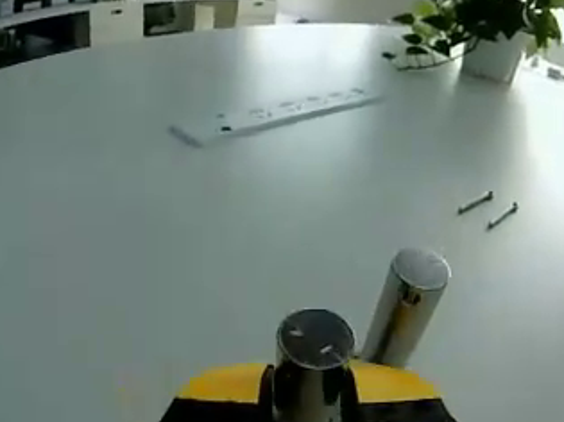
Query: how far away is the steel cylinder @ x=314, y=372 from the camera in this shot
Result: The distance from the camera to the steel cylinder @ x=314, y=372 is 8.7 centimetres.
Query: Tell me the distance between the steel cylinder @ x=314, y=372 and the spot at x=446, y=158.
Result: As the crow flies, the steel cylinder @ x=314, y=372 to the spot at x=446, y=158 is 30.7 centimetres.
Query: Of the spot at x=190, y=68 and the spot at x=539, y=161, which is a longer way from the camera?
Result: Comparing the spot at x=539, y=161 and the spot at x=190, y=68, the more distant object is the spot at x=190, y=68.
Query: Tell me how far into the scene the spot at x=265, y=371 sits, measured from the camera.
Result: The range from the camera to the spot at x=265, y=371 is 10.4 centimetres.
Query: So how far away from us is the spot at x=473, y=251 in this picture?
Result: The distance from the camera to the spot at x=473, y=251 is 22.4 centimetres.
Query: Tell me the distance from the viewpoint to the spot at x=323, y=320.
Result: The distance from the camera to the spot at x=323, y=320 is 9.6 centimetres.
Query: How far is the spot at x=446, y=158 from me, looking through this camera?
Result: The distance between the camera and the spot at x=446, y=158 comes out to 33.9 centimetres.
